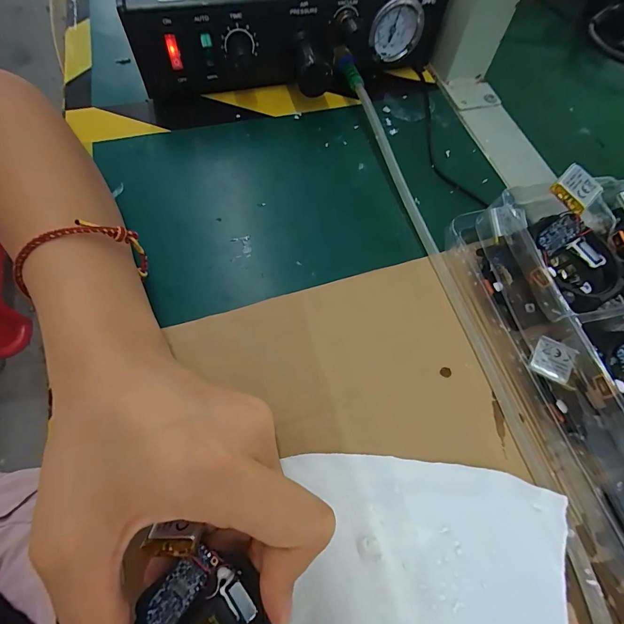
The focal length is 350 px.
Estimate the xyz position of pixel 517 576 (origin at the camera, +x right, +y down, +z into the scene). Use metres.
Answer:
(0.088, 0.114, 0.151)

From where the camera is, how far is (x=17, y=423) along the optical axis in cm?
89.1

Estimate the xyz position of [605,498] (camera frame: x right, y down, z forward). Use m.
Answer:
(0.135, 0.086, 0.162)

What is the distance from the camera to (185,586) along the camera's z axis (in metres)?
0.13

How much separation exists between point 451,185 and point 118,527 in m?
0.27

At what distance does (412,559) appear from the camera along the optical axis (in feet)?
0.50

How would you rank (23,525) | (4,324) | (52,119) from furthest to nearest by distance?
1. (4,324)
2. (23,525)
3. (52,119)

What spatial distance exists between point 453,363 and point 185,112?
0.28m

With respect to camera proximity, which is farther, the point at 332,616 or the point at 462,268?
the point at 462,268

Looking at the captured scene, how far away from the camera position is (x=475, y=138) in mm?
277

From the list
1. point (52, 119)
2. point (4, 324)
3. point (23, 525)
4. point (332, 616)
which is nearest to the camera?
point (332, 616)

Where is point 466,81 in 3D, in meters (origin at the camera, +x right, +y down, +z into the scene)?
(0.134, -0.199, 0.304)

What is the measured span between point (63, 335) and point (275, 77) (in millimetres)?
260

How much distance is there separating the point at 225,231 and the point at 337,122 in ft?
0.44

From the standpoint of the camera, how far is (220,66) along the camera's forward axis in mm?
265

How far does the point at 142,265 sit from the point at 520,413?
0.722ft

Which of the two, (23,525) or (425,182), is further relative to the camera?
(23,525)

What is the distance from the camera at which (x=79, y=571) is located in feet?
0.34

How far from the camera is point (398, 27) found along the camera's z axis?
28.3cm

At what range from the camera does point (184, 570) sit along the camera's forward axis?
0.13m

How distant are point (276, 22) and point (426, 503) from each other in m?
0.32

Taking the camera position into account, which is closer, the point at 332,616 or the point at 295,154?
the point at 332,616

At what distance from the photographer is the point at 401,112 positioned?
28.8 cm
